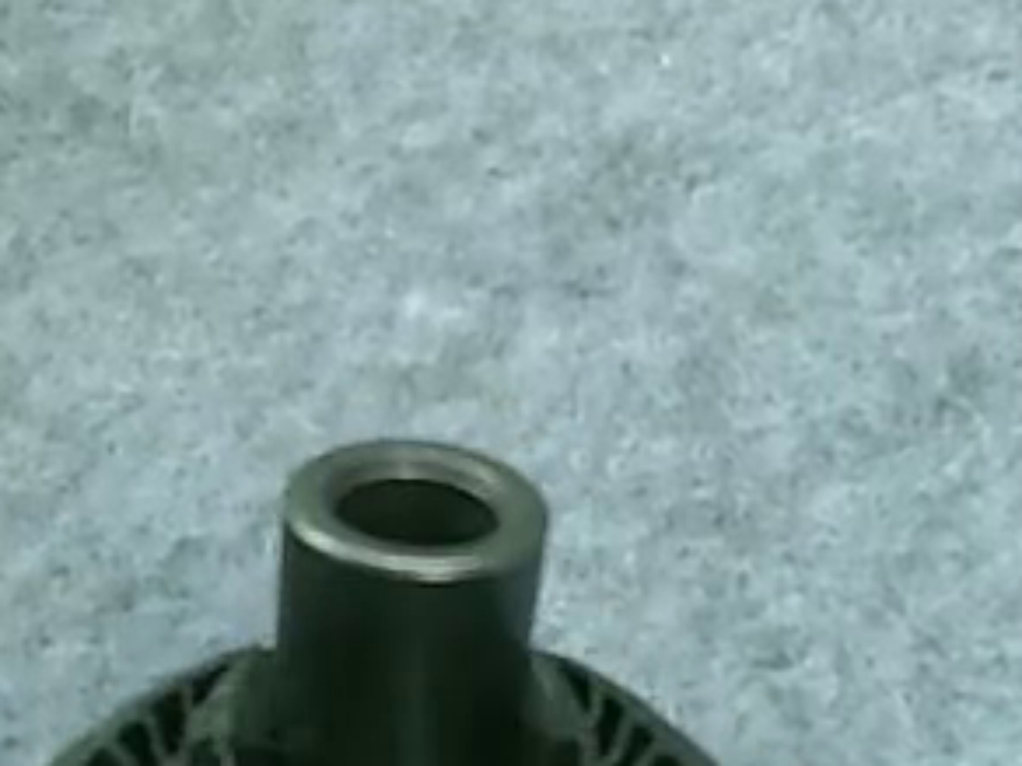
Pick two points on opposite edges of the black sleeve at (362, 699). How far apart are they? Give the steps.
True size ~ 2.0 cm
Edge pixels: (256, 690), (525, 715)
Size in pixels = sqrt((525 - 256)**2 + (715 - 690)**2) = 270 px
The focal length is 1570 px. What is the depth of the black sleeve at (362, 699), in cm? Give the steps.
Depth = focal length * true size / size in pixels = 1570 * 2.0 / 270 = 11.6 cm
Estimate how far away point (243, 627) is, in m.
0.187
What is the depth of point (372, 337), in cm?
20.0
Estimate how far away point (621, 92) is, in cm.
20.7
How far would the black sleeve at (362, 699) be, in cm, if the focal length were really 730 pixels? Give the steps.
Depth = focal length * true size / size in pixels = 730 * 2.0 / 270 = 5.4 cm
